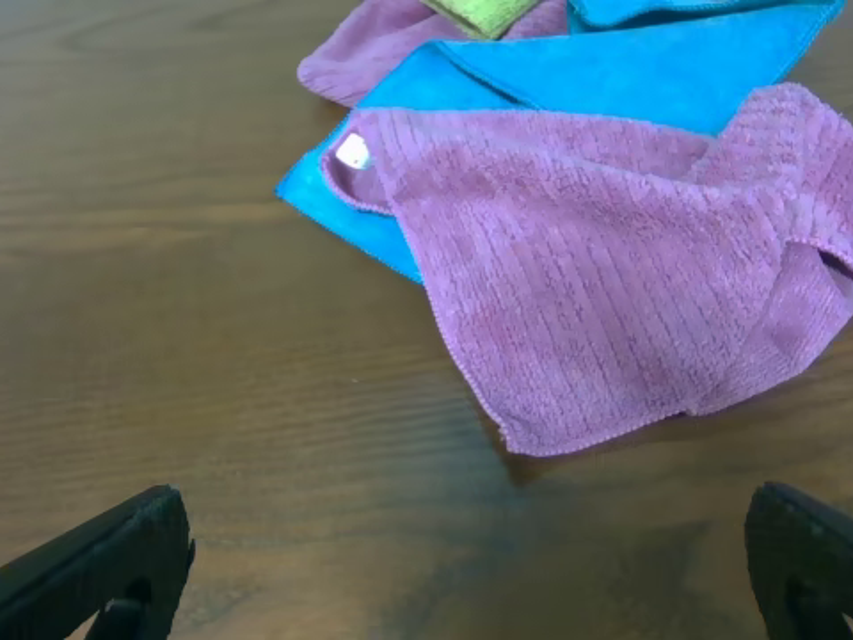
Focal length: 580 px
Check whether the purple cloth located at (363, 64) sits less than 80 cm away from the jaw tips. yes
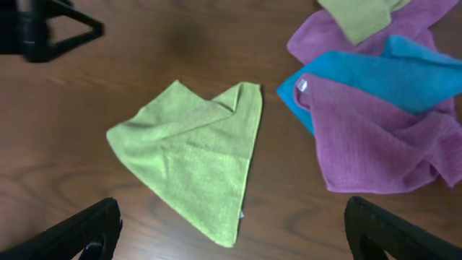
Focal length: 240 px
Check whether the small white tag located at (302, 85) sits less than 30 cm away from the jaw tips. no
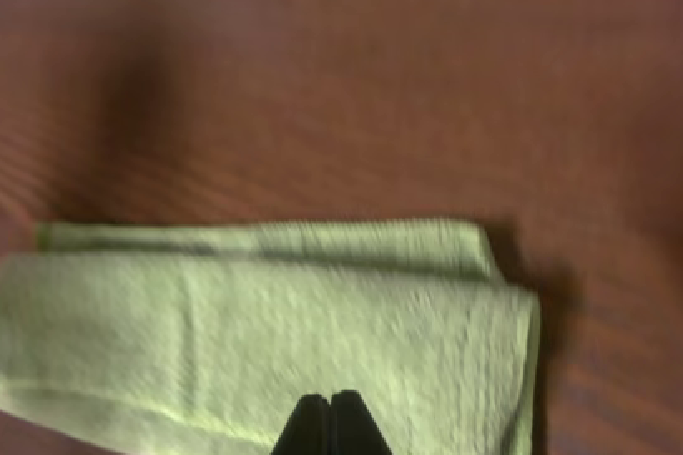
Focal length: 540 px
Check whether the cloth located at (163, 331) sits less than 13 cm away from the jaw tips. no
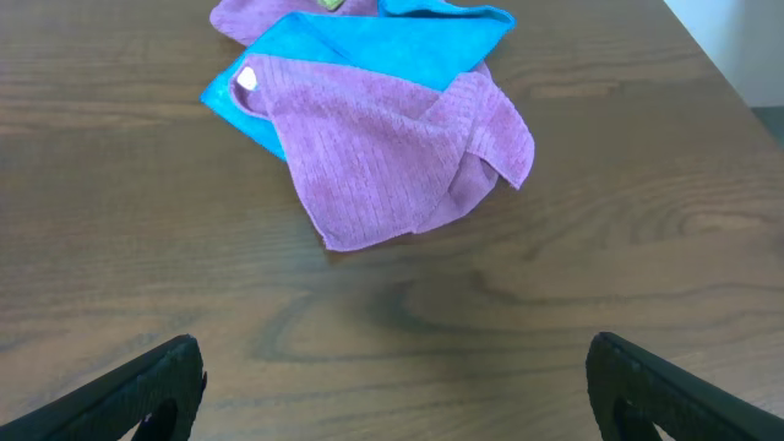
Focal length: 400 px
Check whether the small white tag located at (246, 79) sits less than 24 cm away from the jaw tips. no
